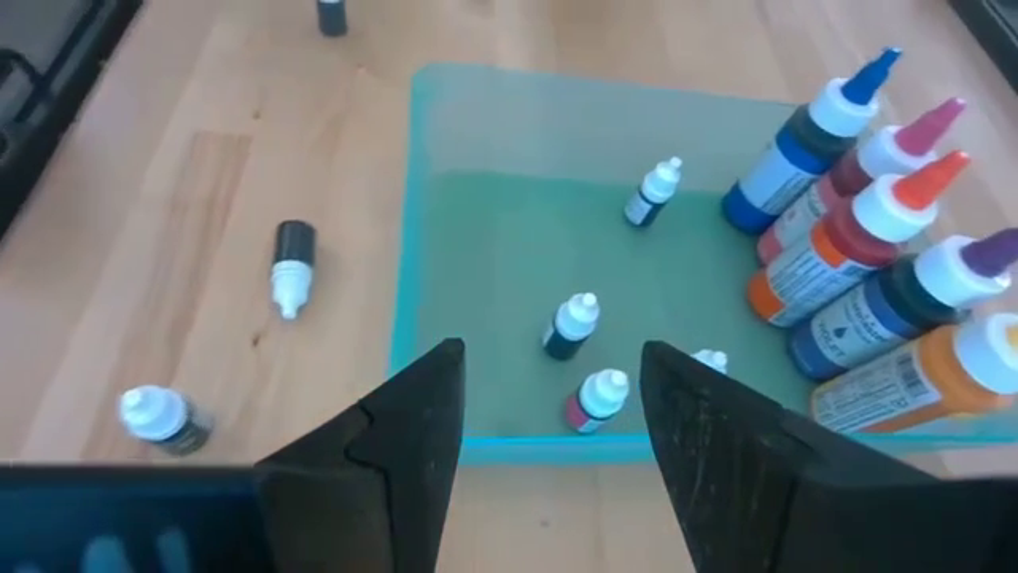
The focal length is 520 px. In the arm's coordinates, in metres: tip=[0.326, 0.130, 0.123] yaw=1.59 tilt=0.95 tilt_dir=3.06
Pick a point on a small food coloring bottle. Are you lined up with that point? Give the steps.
Small food coloring bottle: at (595, 403)
Spot straight below the gripper: (490, 498)
Offset right in the picture ≈ 0.040 m
Offset up in the picture ≈ 0.031 m
Picture right, in the arm's axes = (cos(yaw), sin(yaw)) = (cos(1.59), sin(1.59)) = (-0.019, 1.000)
Picture up, in the arm's axes = (-sin(yaw), cos(yaw)) = (-1.000, -0.019)
Move = offset right * picture right + offset up * picture up = 0.040 * (-0.019, 1.000) + 0.031 * (-1.000, -0.019) = (-0.032, 0.039) m
Goal = tip + move = (0.326, 0.130) + (-0.032, 0.039) = (0.294, 0.169) m
Length of the move = sqrt((-0.032)^2 + 0.039^2) = 0.050 m
Lined up (within 0.02 m)? 0.050 >= 0.02, so no
